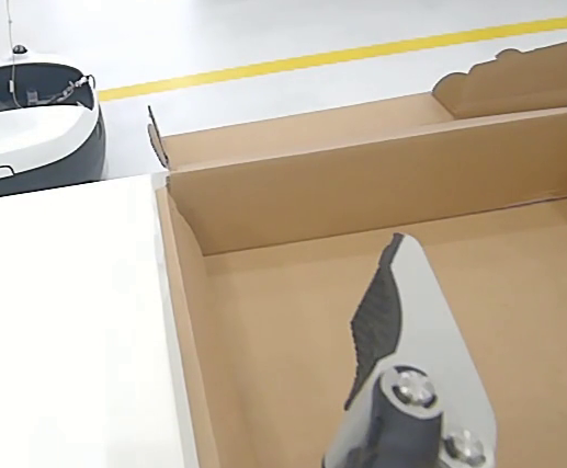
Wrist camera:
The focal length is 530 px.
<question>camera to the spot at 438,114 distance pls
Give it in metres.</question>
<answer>approximately 0.63 m</answer>
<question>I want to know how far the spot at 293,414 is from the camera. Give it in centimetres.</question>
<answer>approximately 30 cm</answer>
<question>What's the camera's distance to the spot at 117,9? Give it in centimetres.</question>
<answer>approximately 257 cm</answer>
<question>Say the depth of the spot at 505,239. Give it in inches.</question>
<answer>approximately 16 in</answer>
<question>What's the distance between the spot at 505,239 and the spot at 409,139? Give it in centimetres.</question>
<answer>approximately 9 cm</answer>
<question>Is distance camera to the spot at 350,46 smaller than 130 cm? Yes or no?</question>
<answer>no</answer>
